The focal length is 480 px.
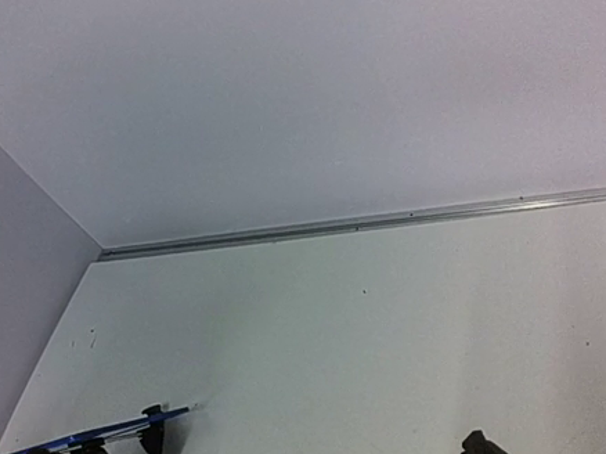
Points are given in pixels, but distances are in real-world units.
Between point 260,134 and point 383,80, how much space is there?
18.8cm

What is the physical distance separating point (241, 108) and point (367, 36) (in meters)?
0.195

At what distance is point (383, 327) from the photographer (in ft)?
1.744

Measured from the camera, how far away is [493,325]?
46.8 centimetres

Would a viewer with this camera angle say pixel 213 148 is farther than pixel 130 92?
Yes

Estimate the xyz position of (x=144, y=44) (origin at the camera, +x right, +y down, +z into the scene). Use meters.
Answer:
(-0.193, -0.228, 0.542)

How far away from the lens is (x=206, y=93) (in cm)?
58.4

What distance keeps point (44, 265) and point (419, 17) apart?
0.818 m

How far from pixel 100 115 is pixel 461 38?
51.5cm

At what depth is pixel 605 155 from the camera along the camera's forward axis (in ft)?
1.595

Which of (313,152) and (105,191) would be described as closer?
(313,152)

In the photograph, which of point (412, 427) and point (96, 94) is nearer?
point (412, 427)

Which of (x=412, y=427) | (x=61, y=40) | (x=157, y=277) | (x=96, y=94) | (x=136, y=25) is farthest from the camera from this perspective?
(x=157, y=277)

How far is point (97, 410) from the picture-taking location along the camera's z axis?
641mm

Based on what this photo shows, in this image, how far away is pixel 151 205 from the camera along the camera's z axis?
31.93 inches

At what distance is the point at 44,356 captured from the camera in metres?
0.801

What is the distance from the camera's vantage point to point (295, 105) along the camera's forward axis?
56.7 centimetres

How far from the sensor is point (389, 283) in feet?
1.870

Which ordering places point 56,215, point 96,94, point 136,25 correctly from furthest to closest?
point 56,215
point 96,94
point 136,25

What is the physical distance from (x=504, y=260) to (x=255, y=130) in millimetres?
350

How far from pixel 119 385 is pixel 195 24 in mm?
523

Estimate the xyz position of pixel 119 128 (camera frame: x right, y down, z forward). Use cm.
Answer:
(-27.5, -15.2, 67.4)

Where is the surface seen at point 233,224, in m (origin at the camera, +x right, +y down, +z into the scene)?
(-0.117, -0.004, 0.792)
